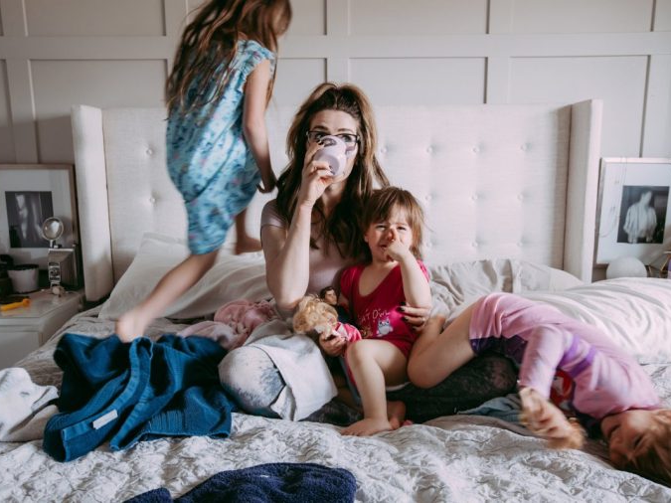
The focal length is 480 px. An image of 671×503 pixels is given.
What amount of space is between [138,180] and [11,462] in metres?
1.27

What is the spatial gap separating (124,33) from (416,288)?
1.69 metres

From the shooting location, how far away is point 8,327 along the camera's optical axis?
1.73 m

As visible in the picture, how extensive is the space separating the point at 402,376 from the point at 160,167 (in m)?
1.32

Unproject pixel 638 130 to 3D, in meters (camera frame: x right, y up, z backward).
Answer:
(1.33, 0.53, -2.11)

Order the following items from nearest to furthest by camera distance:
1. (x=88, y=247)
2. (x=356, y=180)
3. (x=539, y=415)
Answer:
(x=539, y=415) < (x=356, y=180) < (x=88, y=247)

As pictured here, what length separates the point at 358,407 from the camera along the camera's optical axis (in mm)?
1126

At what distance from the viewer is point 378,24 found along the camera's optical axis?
2.01m

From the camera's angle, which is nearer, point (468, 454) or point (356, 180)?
point (468, 454)

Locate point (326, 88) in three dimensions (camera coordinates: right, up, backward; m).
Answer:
(-0.02, 0.42, -1.24)

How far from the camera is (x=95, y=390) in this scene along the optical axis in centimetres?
100

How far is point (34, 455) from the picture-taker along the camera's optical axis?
0.87 metres

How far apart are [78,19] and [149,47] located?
33cm

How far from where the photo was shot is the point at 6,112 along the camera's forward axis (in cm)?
209

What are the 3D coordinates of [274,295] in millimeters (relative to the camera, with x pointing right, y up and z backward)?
(-150, -109, -1191)

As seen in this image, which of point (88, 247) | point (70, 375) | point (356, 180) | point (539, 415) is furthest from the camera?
point (88, 247)

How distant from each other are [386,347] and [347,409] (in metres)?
0.17

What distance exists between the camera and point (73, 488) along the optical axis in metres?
0.78

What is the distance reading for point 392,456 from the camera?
2.84 ft

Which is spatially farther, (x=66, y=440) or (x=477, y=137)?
(x=477, y=137)

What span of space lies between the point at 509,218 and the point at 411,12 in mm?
951

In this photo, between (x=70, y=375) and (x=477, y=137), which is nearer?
(x=70, y=375)

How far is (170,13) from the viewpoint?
195 cm
